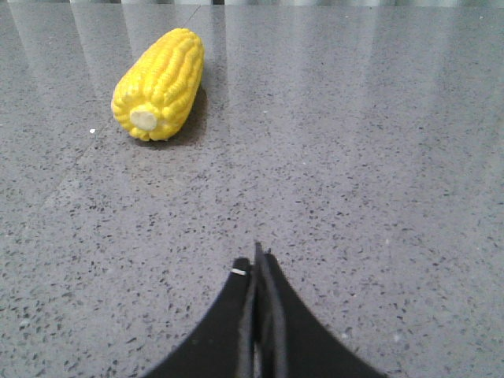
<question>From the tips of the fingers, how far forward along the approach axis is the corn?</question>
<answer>Around 16.2 cm</answer>
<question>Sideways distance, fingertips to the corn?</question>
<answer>Left: 6.2 cm</answer>
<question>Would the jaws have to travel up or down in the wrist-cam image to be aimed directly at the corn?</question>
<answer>Up</answer>
